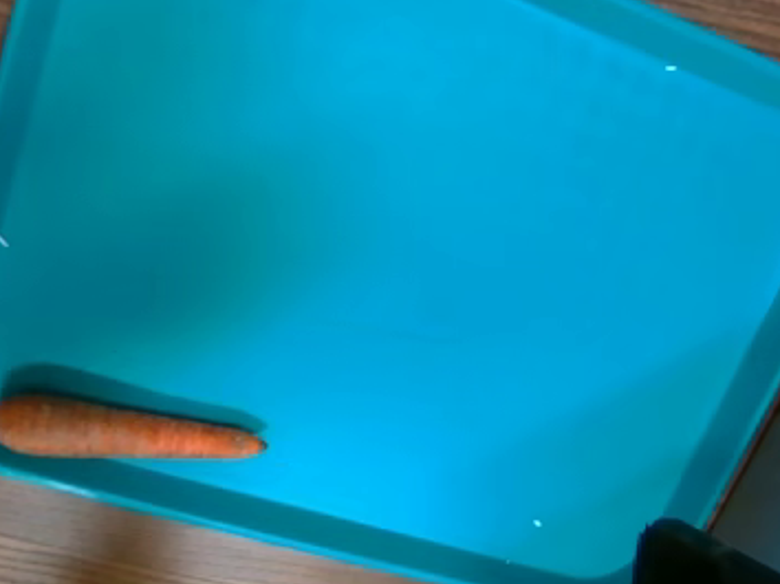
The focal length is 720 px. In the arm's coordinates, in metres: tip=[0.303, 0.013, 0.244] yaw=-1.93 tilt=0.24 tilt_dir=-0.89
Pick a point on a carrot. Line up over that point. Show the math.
Carrot: pixel (40, 424)
Where the gripper would land: (228, 233)
Offset right in the image ~ -0.087 m
Offset up in the image ~ -0.084 m
Image right, in the arm's axes = (cos(yaw), sin(yaw)) = (cos(-1.93), sin(-1.93)) = (-0.352, -0.936)
Image up, in the arm's axes = (-sin(yaw), cos(yaw)) = (0.936, -0.352)
Move = offset right * image right + offset up * image up = -0.087 * (-0.352, -0.936) + (-0.084) * (0.936, -0.352) = (-0.048, 0.111) m
New position = tip + move = (0.303, 0.013) + (-0.048, 0.111) = (0.255, 0.124) m
Distance to move = sqrt((-0.048)**2 + 0.111**2) = 0.121 m
Already lined up (within 0.02 m)? 0.121 >= 0.02, so no
